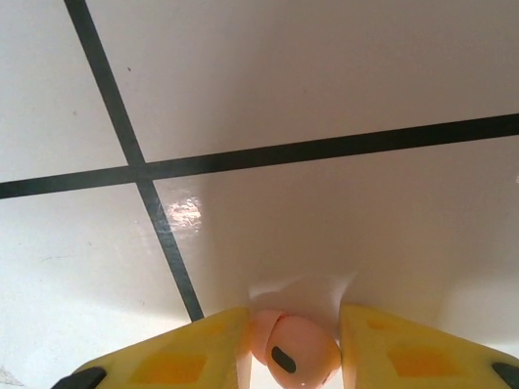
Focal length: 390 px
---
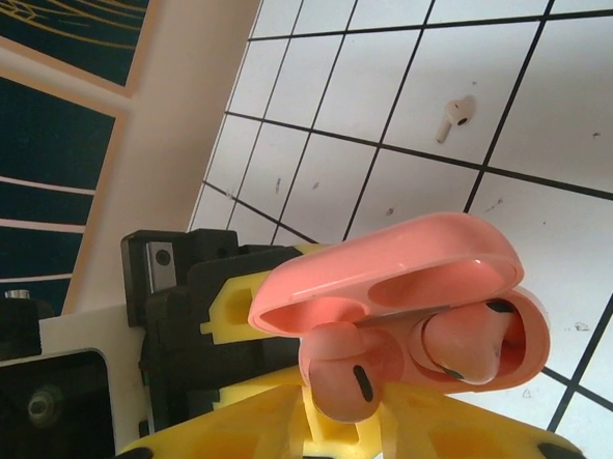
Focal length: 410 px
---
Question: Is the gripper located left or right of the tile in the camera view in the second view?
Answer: left

